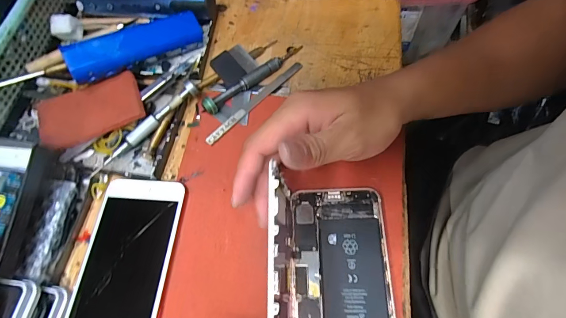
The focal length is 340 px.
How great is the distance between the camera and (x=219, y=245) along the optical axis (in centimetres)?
29.0

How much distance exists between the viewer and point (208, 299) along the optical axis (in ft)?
0.893

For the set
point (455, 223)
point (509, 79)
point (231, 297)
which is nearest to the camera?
point (231, 297)

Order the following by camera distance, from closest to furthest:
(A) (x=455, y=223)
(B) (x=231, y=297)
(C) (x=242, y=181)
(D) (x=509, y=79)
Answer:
(C) (x=242, y=181), (B) (x=231, y=297), (D) (x=509, y=79), (A) (x=455, y=223)

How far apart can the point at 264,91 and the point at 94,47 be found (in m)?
0.162

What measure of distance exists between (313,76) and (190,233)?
199mm

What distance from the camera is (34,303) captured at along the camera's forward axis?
259mm

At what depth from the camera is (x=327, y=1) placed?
399mm

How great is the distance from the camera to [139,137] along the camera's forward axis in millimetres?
317

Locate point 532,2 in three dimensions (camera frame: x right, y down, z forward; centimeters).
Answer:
(23.5, -14.7, 32.2)

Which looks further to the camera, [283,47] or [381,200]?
[283,47]

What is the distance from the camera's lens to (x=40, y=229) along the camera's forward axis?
0.912 ft

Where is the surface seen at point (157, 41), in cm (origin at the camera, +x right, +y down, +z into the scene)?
(-12.4, -11.6, 33.6)

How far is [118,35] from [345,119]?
9.20 inches

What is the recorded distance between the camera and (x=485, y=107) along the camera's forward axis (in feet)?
1.075

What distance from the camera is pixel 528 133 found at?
41.8cm

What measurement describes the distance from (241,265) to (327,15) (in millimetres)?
288

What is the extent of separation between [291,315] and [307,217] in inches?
3.03

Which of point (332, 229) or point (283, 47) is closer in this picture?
point (332, 229)

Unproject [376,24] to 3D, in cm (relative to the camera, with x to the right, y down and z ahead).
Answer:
(10.4, -14.9, 38.0)

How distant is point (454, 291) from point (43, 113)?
444mm

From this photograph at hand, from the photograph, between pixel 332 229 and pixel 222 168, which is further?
pixel 222 168

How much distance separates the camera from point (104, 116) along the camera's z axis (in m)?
0.322
